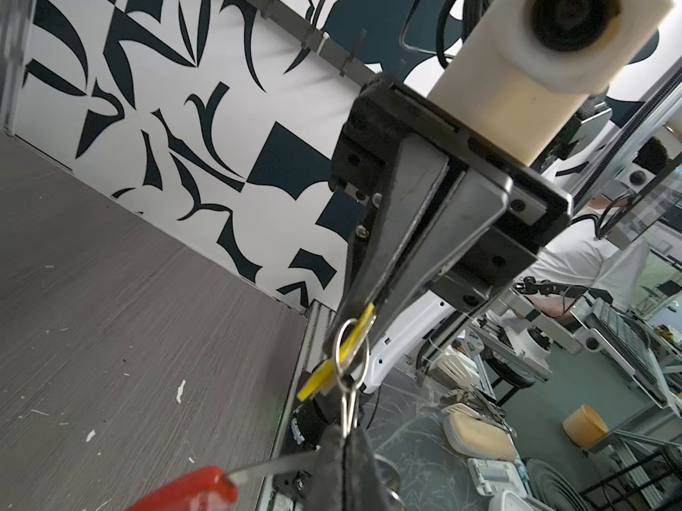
Measured from the camera, the farther of the point at (x=222, y=30) and the point at (x=477, y=422) is the point at (x=477, y=422).
Looking through the camera, the point at (x=414, y=326) is about 17.9 inches away.
For the point at (x=493, y=99) versus the point at (x=668, y=39), the deeper object is the point at (x=668, y=39).
The point at (x=178, y=287) appears at a camera distance of 24.5 inches.
The range from the camera to the point at (x=286, y=95) is 25.3 inches.
